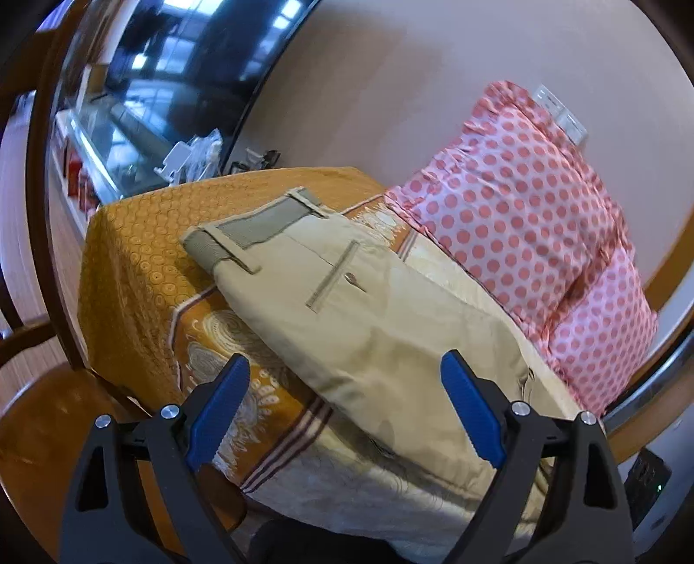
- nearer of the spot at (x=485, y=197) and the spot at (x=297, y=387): the spot at (x=297, y=387)
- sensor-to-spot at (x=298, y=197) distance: 0.282 m
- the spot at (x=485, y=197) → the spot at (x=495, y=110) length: 0.238 m
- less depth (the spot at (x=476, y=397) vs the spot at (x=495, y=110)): the spot at (x=476, y=397)
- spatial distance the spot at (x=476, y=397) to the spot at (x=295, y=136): 0.753 m
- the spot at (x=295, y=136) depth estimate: 0.654 m
